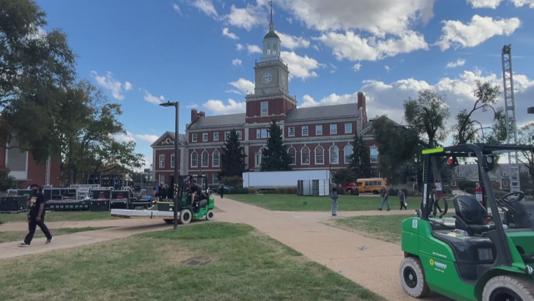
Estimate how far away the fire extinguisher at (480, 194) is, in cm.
564.1
